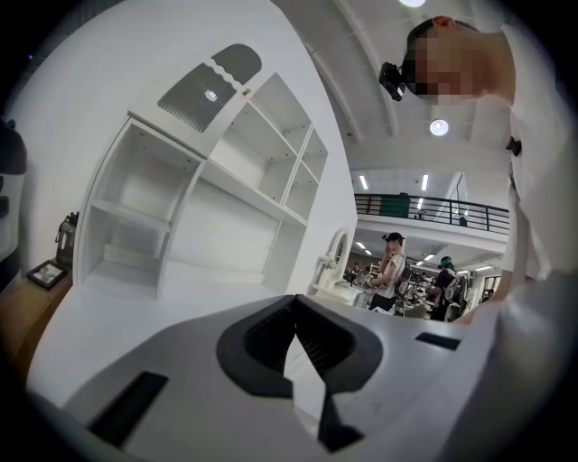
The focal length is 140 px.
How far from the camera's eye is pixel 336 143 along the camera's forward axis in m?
1.569

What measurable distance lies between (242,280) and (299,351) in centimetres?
54.9

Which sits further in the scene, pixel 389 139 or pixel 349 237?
pixel 389 139

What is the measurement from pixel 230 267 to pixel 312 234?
0.871 m

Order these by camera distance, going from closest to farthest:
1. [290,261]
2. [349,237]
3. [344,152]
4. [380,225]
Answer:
[290,261] < [344,152] < [349,237] < [380,225]

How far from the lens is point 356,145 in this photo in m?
4.773

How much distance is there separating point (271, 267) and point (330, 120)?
1842 millimetres

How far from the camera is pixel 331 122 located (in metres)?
1.438

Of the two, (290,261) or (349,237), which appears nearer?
(290,261)

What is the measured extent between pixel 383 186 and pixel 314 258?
5.455 meters

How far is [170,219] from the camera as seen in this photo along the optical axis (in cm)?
47.2

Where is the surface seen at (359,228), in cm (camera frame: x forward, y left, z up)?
(406.4, -216.8, 1.6)

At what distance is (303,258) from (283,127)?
1168 millimetres

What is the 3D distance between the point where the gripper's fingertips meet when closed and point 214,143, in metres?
0.512

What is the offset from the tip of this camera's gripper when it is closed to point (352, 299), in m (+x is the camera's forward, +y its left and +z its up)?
(1.268, -0.687, -0.745)

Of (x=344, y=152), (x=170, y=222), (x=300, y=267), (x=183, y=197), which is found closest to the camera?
(x=183, y=197)

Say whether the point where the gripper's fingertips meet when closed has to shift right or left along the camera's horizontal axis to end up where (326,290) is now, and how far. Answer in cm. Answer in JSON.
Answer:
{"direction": "right", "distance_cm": 38.7}

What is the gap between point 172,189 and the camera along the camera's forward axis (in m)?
0.495

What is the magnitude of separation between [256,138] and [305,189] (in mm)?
498

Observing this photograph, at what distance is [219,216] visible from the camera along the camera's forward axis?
0.716 metres

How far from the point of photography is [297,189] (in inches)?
41.23

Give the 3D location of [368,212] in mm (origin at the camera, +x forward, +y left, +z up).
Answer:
(4149, -2526, 556)

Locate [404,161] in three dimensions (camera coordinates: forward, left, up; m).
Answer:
(3.651, -3.917, 2.382)

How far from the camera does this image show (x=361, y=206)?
4.380 meters

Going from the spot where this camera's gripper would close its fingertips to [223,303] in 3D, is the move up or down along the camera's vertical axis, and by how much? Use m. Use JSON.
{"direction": "down", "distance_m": 0.273}

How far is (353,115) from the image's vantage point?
3.794m

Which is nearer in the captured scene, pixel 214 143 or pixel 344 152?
pixel 214 143
